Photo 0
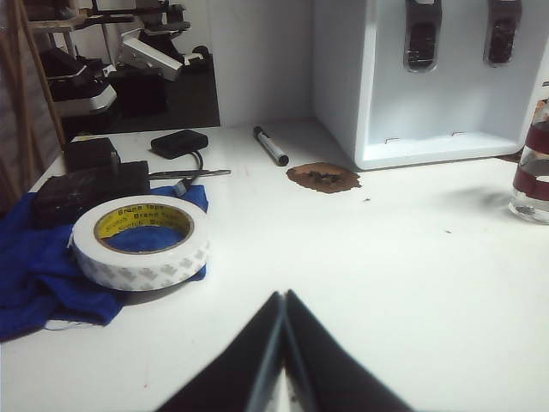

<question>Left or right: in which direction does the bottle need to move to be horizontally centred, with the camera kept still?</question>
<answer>left</answer>
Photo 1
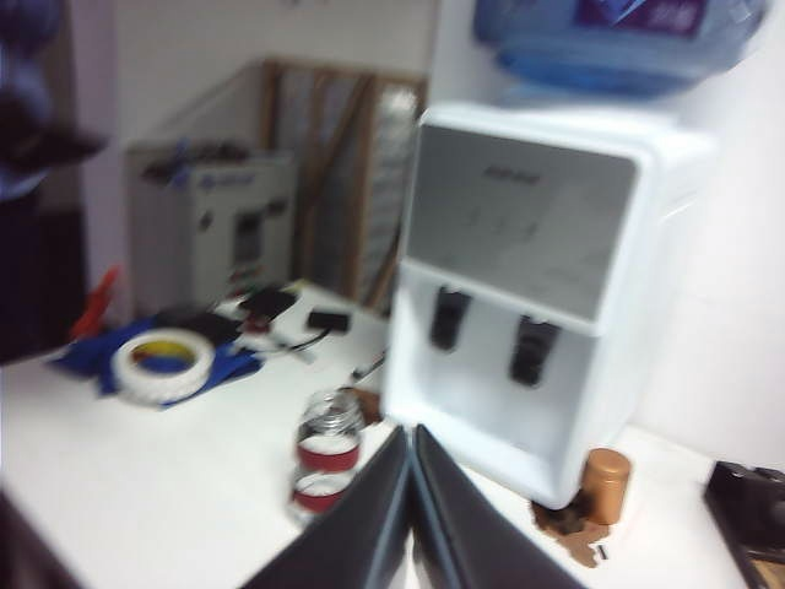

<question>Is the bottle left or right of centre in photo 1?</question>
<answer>right</answer>
